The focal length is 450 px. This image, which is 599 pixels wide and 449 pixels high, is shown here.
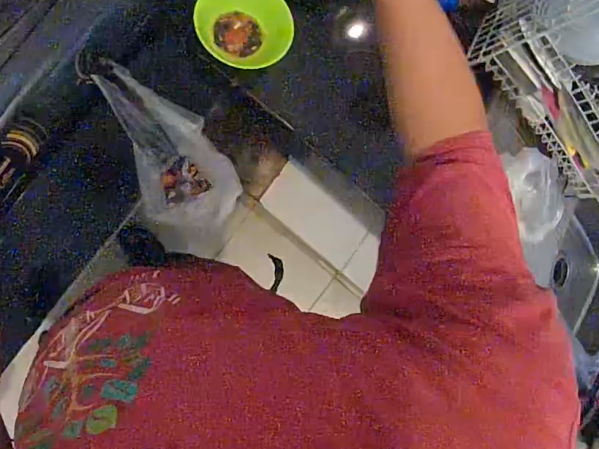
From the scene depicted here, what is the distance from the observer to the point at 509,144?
85.4 centimetres

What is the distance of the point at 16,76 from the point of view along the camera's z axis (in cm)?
49.3

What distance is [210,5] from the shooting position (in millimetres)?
648

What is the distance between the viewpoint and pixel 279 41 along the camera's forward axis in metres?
0.69

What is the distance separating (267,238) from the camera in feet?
5.27

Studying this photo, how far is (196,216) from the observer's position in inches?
28.12

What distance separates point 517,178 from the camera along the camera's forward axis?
80.1 centimetres
